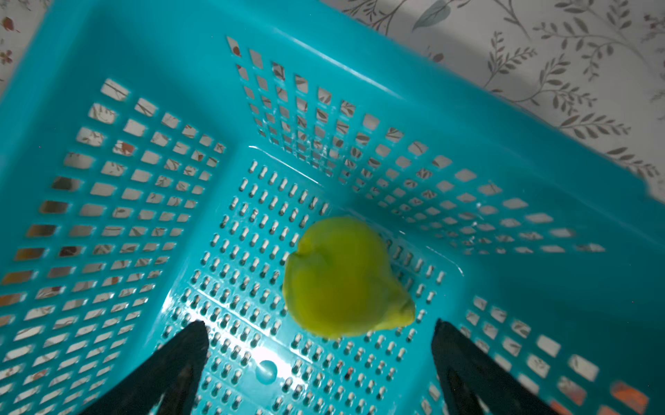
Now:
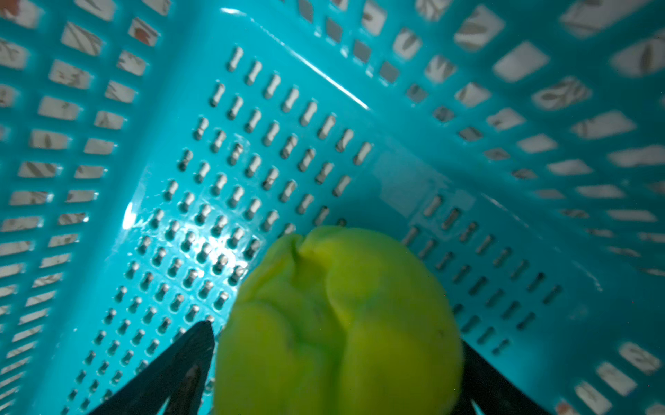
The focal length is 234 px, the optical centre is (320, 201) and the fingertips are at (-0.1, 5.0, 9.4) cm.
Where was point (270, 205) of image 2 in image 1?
[274, 243]
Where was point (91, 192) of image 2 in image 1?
[173, 243]
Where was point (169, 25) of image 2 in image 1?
[222, 156]
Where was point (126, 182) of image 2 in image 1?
[190, 237]
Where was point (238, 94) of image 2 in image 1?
[255, 183]
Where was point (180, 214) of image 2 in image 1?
[220, 254]
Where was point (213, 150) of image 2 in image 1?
[240, 214]
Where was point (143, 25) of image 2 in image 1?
[212, 159]
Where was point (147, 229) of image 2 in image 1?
[198, 266]
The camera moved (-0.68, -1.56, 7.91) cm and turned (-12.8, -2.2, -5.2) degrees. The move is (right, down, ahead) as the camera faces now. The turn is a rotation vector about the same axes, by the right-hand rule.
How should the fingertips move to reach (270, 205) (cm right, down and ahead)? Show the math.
Same point in image 1: (274, 243)
Lens distortion: small, but non-square pixels can throw off triangulation
Depth ≈ 10.4 cm
Right of the camera = (x - centre x) * depth / focal length = (270 - 320) * 10.4 / 234 = -2.2 cm
Down from the camera = (y - centre y) * depth / focal length = (205 - 201) * 10.4 / 234 = 0.2 cm
From the fingertips = (right, down, depth) - fingertips = (-2.2, 0.2, 10.4) - (-0.1, 5.0, 9.4) = (-2.1, -4.8, 1.0) cm
Between the fingers? no
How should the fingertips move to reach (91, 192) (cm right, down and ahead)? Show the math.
Same point in image 1: (173, 243)
Lens distortion: small
Without the rotation = (173, 243) rotated by (12.8, 2.2, 5.2) degrees = (186, 177)
Parallax in x = 186 - 91 = 95 px
Pixels from centre = 186 - 320 = -134 px
Depth = (focal length * move right - pixels from centre * move ahead) / parallax = (234 * (-0.68) - (-134) * 7.91) / 95 = (-159.12 - (-1059.94)) / 95 = 900.82 / 95 = 9.5 cm
Right of the camera = (x - centre x) * depth / focal length = (91 - 320) * 9.5 / 234 = -9.3 cm
Down from the camera = (y - centre y) * depth / focal length = (192 - 201) * 9.5 / 234 = -0.4 cm
From the fingertips = (right, down, depth) - fingertips = (-9.3, -0.4, 9.5) - (-0.1, 5.0, 9.4) = (-9.2, -5.4, 0.1) cm
Between the fingers? no
